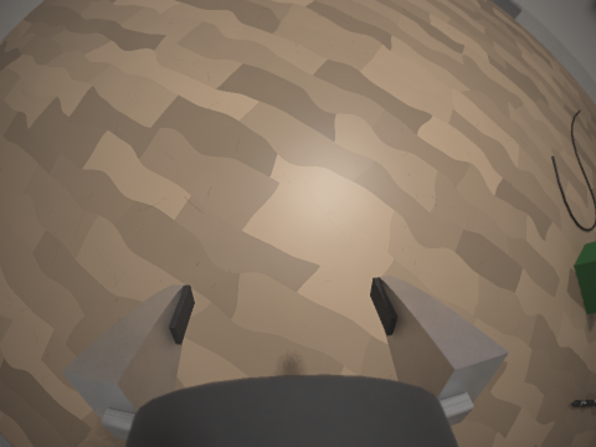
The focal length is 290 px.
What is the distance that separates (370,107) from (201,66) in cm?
15.7

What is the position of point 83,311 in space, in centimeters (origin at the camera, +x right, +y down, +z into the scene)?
(-15.4, 6.4, 16.0)

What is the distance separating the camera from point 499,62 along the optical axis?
31.0 centimetres

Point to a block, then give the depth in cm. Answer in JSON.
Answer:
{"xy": [595, 276], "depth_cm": 21.1}

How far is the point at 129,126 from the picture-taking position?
20.0 cm

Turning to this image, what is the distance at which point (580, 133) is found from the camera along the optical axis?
323mm

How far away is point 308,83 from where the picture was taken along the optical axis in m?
0.234

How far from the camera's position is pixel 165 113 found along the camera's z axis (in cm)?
20.7

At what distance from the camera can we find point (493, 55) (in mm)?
312

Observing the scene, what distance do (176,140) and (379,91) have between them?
0.186 m

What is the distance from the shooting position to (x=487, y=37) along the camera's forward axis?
0.325m

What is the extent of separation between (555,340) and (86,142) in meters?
0.514

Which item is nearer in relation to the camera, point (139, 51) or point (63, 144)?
point (63, 144)

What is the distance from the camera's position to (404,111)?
0.243 meters

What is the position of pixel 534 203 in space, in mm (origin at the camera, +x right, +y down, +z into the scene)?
(269, -23, 249)

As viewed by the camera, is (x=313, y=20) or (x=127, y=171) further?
(x=313, y=20)

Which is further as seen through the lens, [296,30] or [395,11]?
[395,11]

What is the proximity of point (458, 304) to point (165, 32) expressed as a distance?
14.86 inches
